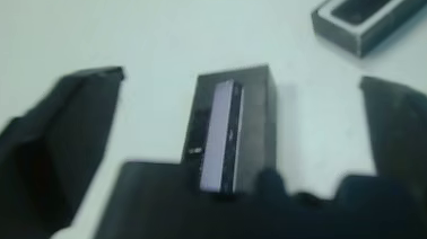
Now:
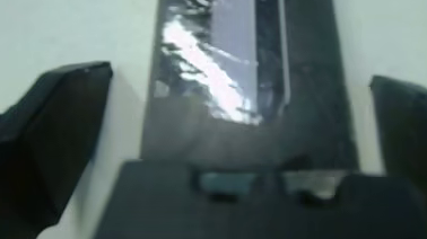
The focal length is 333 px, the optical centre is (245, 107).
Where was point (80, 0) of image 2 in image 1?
[159, 140]
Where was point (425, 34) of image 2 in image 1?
[346, 140]
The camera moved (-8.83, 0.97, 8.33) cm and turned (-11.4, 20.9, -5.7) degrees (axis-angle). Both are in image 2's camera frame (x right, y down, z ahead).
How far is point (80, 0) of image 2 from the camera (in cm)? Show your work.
In image 1: (159, 140)
Lens distortion: small
Corrected for the turn = (159, 140) rotated by (11.4, -20.9, 5.7) degrees = (8, 55)
Parallax in x = 8 − 80 = -72 px
Pixels from centre = 8 − 245 = -237 px
Depth = (focal length × move right − pixels from centre × move ahead) / parallax = (333 × (-8.83) − (-237) × 8.33) / (-72) = (-2940.39 − (-1974.21)) / (-72) = -966.18 / (-72) = 13.4 cm
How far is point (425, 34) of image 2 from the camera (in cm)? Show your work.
In image 1: (346, 140)
Lens distortion: small
Corrected for the turn = (346, 140) rotated by (11.4, -20.9, 5.7) degrees = (221, 76)
Parallax in x = 221 − 425 = -204 px
Pixels from centre = 221 − 245 = -24 px
Depth = (focal length × move right − pixels from centre × move ahead) / parallax = (333 × (-8.83) − (-24) × 8.33) / (-204) = (-2940.39 − (-199.92)) / (-204) = -2740.47 / (-204) = 13.4 cm
